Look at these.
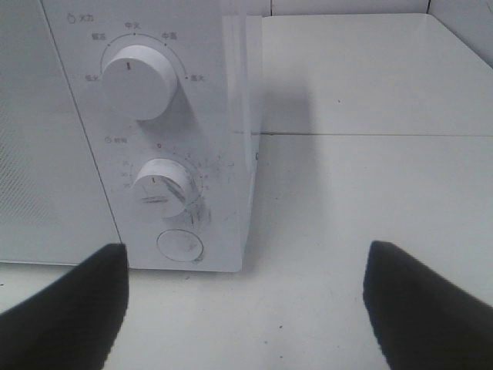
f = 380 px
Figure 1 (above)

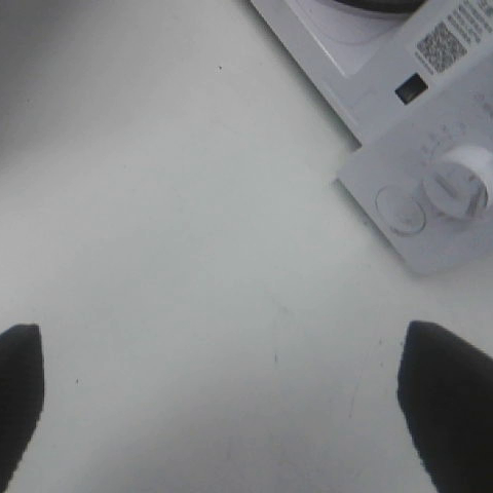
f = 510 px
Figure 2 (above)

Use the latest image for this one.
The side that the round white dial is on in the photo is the right.
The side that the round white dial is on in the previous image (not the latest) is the left.
